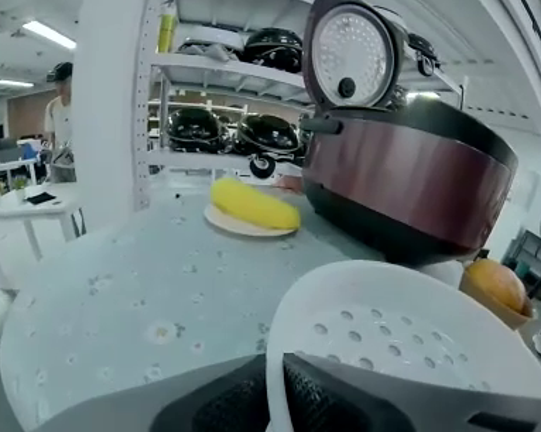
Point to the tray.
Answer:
(423, 342)

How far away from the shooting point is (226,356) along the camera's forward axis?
0.397 feet

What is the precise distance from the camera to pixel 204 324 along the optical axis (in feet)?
0.474

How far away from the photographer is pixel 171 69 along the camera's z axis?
880 millimetres

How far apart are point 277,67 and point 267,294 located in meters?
1.057

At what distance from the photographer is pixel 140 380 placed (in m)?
0.093

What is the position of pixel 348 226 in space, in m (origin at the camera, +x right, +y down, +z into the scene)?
(0.122, 0.015, 0.326)

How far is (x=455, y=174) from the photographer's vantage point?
0.642 ft

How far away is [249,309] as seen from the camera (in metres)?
0.166

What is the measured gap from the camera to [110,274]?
17.6cm

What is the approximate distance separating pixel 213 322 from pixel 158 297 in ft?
0.185

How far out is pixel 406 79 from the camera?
4.740ft

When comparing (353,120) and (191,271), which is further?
(353,120)

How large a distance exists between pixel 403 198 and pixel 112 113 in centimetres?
98.1

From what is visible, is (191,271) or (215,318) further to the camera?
(191,271)

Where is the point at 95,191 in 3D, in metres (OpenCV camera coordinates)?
(-0.743, -0.132, 0.776)

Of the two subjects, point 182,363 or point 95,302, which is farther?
point 95,302

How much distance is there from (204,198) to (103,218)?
0.734 m
